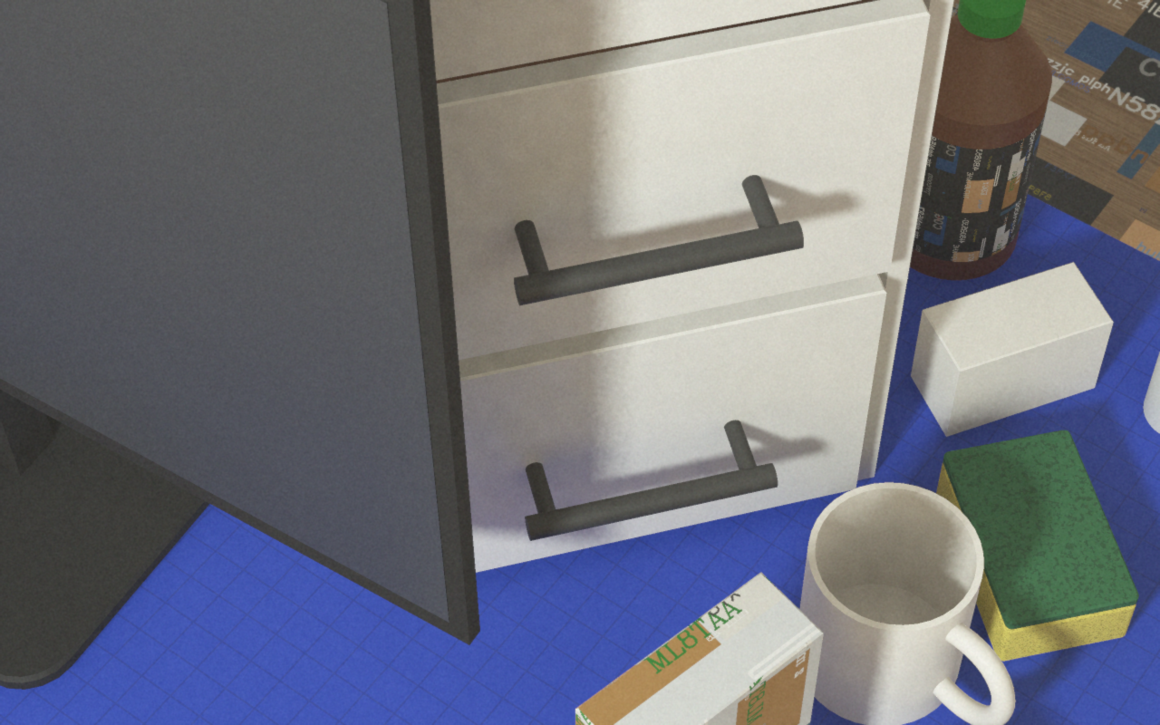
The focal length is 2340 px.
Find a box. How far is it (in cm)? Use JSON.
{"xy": [1010, 348], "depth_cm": 110.0}
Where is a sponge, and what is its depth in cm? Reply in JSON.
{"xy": [1039, 546], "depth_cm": 105.7}
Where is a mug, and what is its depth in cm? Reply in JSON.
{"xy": [901, 582], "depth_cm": 107.6}
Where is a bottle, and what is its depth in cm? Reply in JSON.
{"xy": [981, 142], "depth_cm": 111.1}
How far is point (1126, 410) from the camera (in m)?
1.15
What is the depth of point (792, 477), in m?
1.08
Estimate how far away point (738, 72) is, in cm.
85.4
